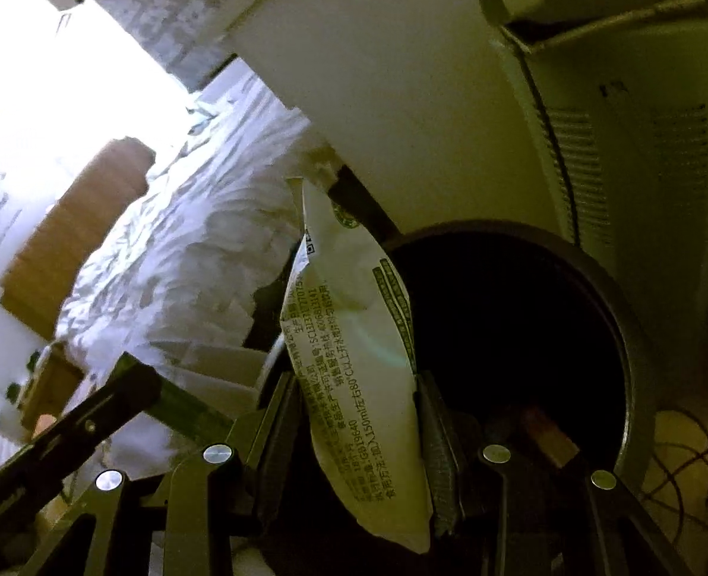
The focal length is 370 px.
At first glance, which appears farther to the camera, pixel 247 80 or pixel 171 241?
pixel 247 80

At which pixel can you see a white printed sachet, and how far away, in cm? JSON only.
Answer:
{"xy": [357, 353], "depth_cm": 11.9}

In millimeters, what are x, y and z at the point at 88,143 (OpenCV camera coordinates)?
(-2012, -1116, 2098)

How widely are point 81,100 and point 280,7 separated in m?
2.845

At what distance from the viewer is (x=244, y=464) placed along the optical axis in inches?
3.10

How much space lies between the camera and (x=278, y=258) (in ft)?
2.387

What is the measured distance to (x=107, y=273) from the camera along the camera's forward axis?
1697 millimetres

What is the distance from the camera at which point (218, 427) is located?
0.528ft

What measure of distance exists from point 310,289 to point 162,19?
2286 millimetres

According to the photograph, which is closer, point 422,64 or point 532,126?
point 532,126

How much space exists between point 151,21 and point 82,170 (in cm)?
118.8

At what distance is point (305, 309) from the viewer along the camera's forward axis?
12.2cm

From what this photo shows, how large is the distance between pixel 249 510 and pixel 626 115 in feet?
0.954

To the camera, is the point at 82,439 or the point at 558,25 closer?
the point at 82,439

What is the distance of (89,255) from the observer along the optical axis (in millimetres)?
2033

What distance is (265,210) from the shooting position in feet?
2.426

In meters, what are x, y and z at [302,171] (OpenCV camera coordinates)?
(-0.117, -0.267, 0.809)

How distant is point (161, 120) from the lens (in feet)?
7.234
